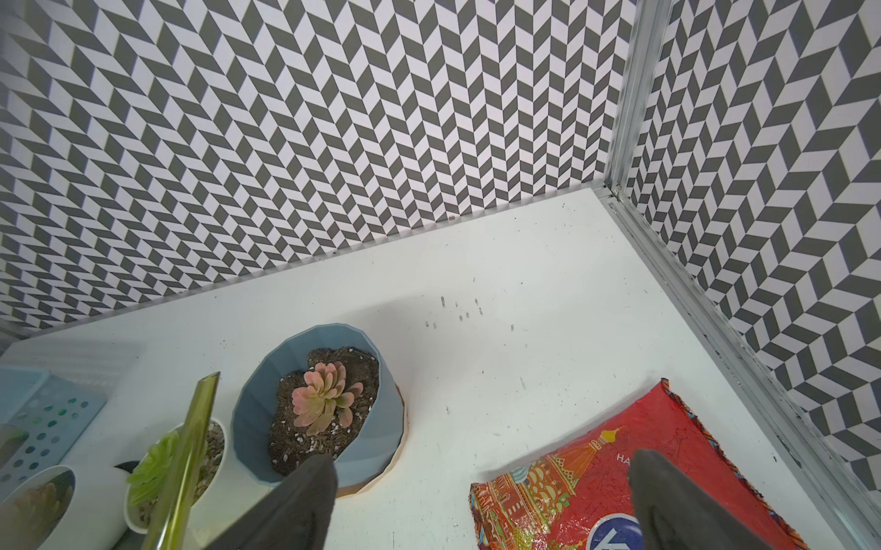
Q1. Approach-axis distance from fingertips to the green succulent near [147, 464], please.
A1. 11.2 cm

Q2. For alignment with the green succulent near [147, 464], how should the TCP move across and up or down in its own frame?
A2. left by 27.7 cm; down by 16.4 cm

